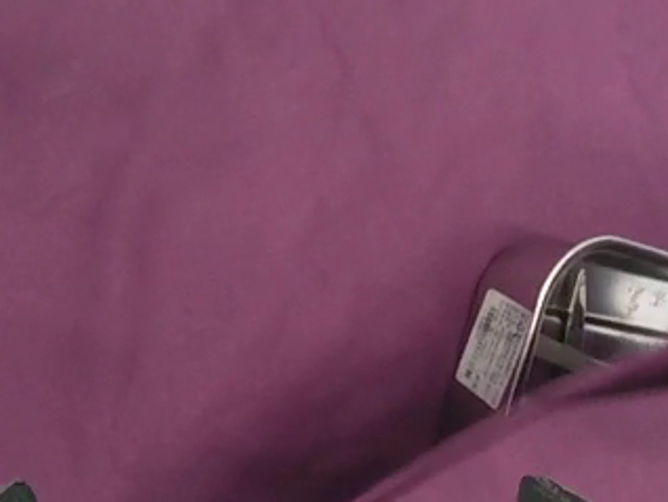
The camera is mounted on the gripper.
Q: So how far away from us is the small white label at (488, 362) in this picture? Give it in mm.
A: about 311 mm
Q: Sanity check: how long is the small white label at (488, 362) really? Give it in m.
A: about 0.038 m
